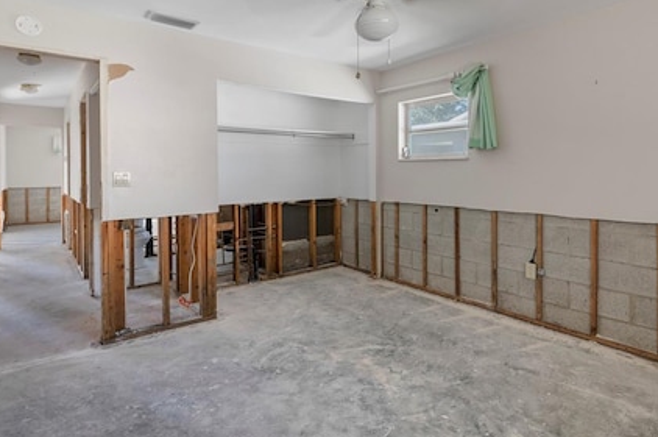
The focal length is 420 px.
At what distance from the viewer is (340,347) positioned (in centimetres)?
343

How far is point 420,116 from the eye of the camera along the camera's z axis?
4.80 metres

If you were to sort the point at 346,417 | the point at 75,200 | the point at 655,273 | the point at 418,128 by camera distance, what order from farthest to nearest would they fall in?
the point at 75,200
the point at 418,128
the point at 655,273
the point at 346,417

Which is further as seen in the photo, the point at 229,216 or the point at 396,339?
the point at 229,216

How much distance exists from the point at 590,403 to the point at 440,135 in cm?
290

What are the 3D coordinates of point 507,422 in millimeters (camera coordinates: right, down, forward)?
(985, 1098, 2349)

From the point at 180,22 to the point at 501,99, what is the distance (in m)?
2.92

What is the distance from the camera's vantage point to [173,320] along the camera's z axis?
412 cm

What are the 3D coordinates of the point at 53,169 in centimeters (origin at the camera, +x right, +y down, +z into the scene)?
(-682, -130, 1115)

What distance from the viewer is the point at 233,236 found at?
17.9 ft

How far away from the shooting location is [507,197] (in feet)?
12.7

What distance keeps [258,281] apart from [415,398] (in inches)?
127

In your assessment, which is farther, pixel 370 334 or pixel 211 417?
pixel 370 334

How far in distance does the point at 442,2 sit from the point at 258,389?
2969 mm

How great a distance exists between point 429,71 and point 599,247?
2461 mm

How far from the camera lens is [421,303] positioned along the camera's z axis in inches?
175

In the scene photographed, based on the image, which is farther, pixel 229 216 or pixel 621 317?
pixel 229 216

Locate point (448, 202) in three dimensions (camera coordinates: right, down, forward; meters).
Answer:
(1.30, -0.19, 4.46)

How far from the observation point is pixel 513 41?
3.62 m

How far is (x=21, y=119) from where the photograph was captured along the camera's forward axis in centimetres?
794

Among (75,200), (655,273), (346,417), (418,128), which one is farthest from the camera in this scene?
(75,200)

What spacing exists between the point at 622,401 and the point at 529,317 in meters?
1.35

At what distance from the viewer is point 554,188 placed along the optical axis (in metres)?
3.48
